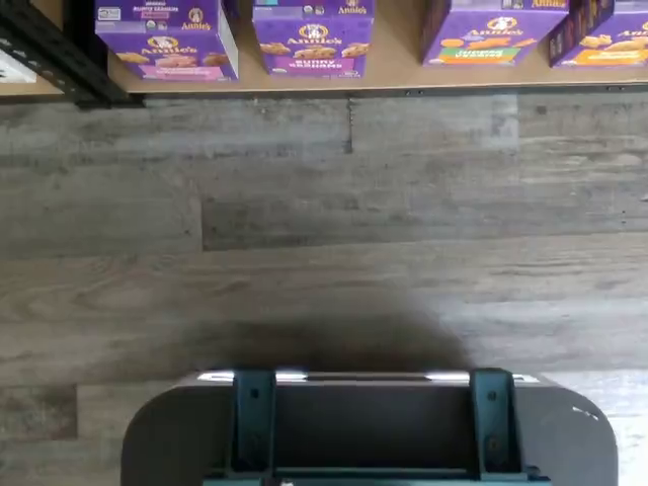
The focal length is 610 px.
excess range of point 166,56 relative to point 41,31 ... 10.6 cm.
depth to point 162,83 ... 88.7 cm.
range to point 239,71 ... 89.2 cm.
point 116,353 distance to camera ... 94.7 cm.
lens-to-point 142,103 distance ... 95.3 cm.
sensor-to-point 69,222 distance ... 95.4 cm.
